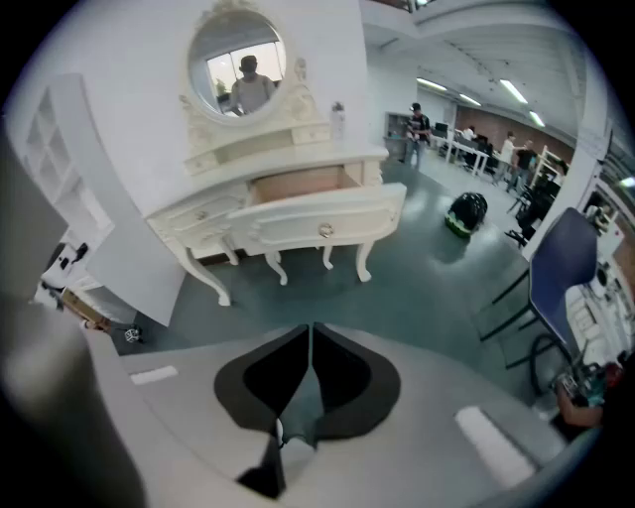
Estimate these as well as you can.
Does point <236, 139> sit beyond the 40 centimetres mark from the camera? Yes
Nearer to camera: point <316, 148>, or point <383, 313>? point <316, 148>
Is point <293, 199> further back in the scene than point <205, 133>? No
How far is point <352, 172> from where the picture was taken in centimetres? Number only. 47.4
Estimate how far from the lens point <337, 122> is. (Unit: centimetres) Number only. 59.6
how far between point <316, 148> and point <293, 199>
(Unit: centimetres) Number only. 46.1
